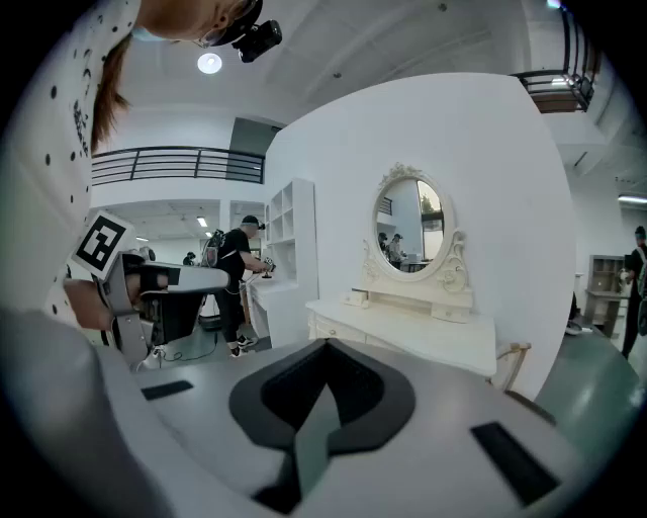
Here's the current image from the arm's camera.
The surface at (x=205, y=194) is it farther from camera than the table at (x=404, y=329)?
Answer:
Yes
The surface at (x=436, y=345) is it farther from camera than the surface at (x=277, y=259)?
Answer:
No
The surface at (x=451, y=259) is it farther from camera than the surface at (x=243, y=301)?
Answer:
No
